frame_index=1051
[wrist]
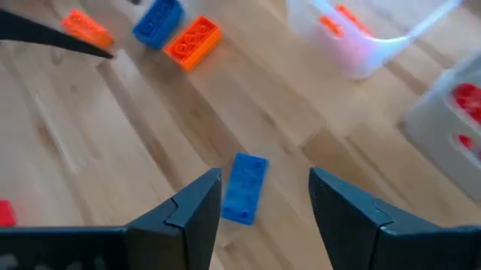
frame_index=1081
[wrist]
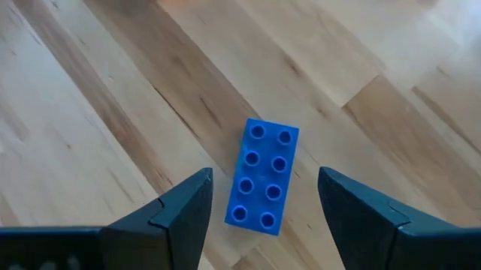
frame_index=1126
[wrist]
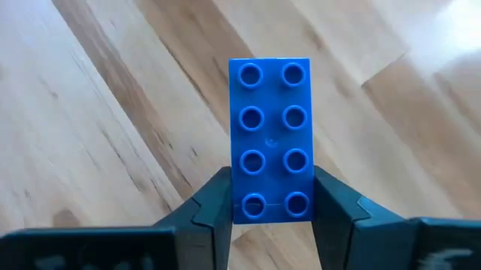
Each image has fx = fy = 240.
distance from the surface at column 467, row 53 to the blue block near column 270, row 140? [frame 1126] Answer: Roughly 165 mm
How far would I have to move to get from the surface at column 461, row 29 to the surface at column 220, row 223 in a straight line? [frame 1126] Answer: Roughly 204 mm
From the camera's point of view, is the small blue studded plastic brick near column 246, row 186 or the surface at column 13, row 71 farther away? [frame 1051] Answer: The surface at column 13, row 71
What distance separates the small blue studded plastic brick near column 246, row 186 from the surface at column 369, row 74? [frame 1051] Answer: Roughly 184 mm
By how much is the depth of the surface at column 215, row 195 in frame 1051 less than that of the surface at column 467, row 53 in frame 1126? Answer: 75 mm
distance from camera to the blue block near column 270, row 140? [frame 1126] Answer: Roughly 94 mm
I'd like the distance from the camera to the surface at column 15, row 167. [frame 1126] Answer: Roughly 146 mm
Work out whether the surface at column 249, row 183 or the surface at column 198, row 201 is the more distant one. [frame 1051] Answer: The surface at column 249, row 183
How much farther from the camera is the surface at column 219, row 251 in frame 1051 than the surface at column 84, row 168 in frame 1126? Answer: 91 mm
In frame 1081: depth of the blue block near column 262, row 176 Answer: Roughly 142 mm
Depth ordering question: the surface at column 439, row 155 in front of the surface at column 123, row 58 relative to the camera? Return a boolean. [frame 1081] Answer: True
